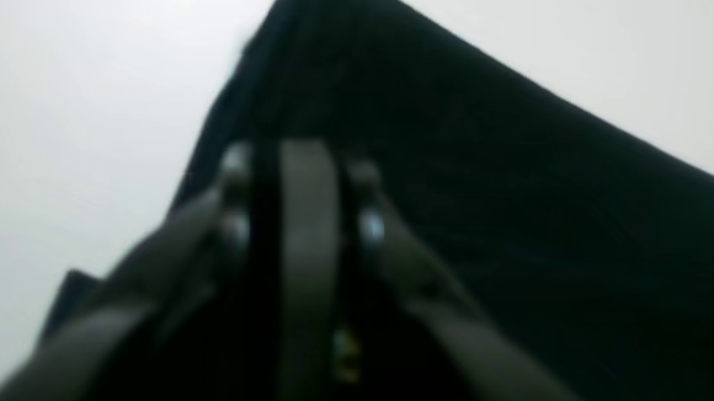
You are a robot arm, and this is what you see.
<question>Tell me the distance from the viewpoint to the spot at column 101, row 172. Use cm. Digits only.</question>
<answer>15</answer>
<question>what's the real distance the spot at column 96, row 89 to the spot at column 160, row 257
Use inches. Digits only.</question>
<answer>3</answer>
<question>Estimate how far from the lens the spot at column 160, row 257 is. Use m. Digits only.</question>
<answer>0.09</answer>
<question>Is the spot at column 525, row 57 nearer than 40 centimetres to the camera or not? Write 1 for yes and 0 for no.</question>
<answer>1</answer>
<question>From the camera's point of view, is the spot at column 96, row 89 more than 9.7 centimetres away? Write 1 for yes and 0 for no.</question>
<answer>1</answer>
